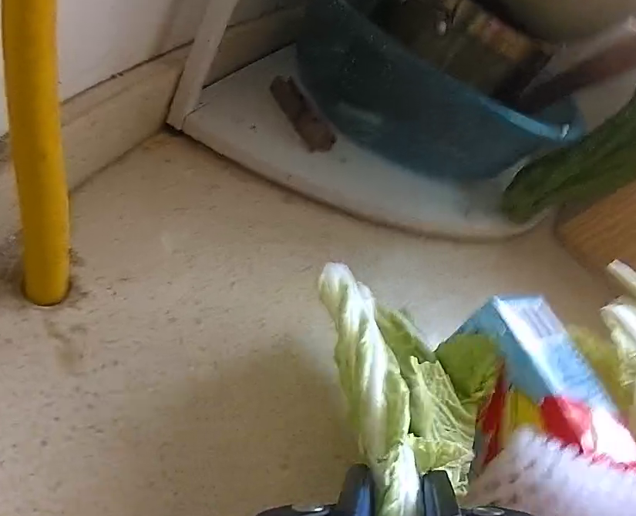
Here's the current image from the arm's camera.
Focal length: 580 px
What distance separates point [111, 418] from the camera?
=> I'd say 18.6 centimeters.
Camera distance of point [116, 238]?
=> Looks like 24.0 centimeters.
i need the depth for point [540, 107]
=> It's 38.8 centimeters away.
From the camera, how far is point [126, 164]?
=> Point [126, 164] sits about 27.2 centimeters away.
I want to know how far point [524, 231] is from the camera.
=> 39.3 centimeters, roughly.
